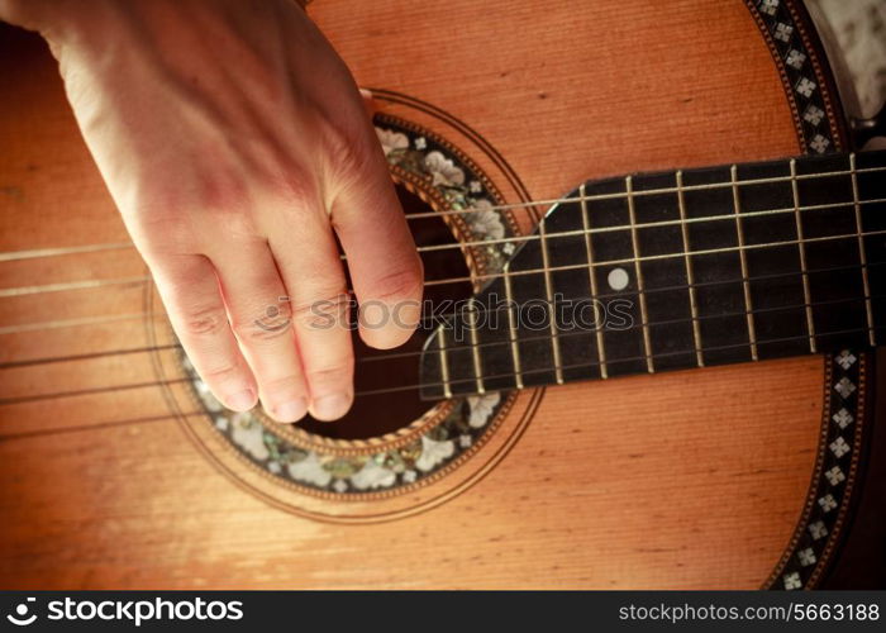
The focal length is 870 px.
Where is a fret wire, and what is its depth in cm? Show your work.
Position in the image: (689, 275)
Endpoints: (679, 171), (701, 366)
Size in pixels = √((701 - 679)² + (366 - 171)²) = 196 px
Physical size ≈ 5.5 cm
Distance = focal length × physical size / size in pixels = 870 × 5.5 / 196 = 24.4 cm
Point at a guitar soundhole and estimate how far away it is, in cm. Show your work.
Position in the image: (403, 357)
Endpoints: (362, 438), (443, 223)
Size in pixels = √((443 - 362)² + (438 - 223)²) = 230 px
Physical size ≈ 6.9 cm
Distance = focal length × physical size / size in pixels = 870 × 6.9 / 230 = 26.1 cm
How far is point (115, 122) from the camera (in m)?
0.20
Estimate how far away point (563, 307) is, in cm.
24.6
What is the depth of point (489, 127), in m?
0.25
